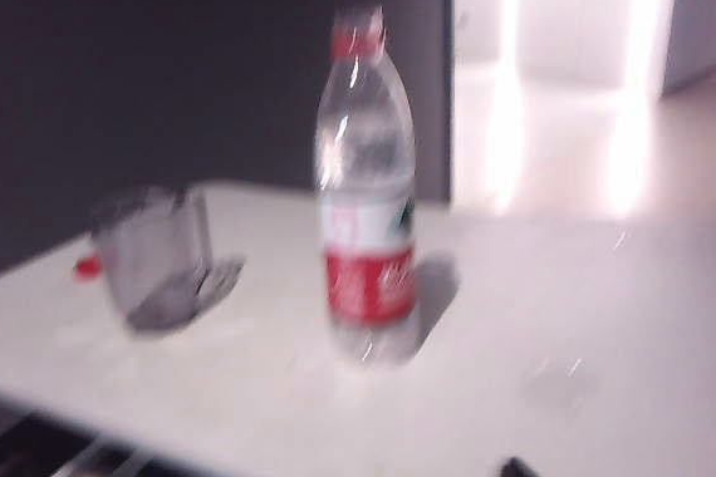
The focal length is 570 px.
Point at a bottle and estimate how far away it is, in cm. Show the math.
Position in the image: (366, 137)
Opposite edges: (317, 185), (414, 183)
Size in pixels = sqrt((414 - 317)^2 + (185 - 183)^2) = 97 px
Actual size: about 6.3 cm
Distance from the camera = focal length * actual size / size in pixels = 570 * 6.3 / 97 = 37.0 cm
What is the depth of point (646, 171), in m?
3.09
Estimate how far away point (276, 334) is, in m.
0.47
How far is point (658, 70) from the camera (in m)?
4.46
